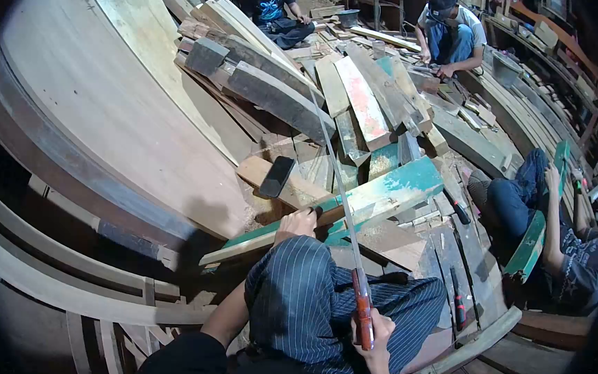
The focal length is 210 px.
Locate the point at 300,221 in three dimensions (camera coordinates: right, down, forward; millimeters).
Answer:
(3, 72, 438)

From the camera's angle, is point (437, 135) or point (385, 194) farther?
point (437, 135)

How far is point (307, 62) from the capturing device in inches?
52.05

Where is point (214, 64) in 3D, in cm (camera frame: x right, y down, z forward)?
(-30.1, -43.0, 62.3)

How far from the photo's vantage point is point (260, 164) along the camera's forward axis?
2.712 feet

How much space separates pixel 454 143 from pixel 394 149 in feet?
1.53

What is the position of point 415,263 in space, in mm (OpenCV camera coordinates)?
(332, 223, 519)

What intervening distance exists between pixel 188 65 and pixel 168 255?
76.1cm

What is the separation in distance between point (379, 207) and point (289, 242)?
28.7 centimetres

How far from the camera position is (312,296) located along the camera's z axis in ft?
0.95

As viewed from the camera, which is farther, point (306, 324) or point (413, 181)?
point (413, 181)

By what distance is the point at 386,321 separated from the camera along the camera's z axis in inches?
11.41

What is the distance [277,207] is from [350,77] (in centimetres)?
72.9

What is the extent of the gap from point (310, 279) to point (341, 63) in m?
1.20

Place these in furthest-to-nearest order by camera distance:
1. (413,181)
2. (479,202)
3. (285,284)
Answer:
(479,202) > (413,181) > (285,284)

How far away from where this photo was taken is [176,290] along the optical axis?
57.3 cm

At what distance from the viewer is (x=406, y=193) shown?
1.622ft

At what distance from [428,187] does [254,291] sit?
0.47 meters

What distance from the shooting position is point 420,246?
52.8 centimetres

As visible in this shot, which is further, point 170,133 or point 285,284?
point 170,133

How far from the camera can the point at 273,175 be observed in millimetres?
763

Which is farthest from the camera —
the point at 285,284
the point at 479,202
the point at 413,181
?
the point at 479,202

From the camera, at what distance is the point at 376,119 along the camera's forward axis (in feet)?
2.25
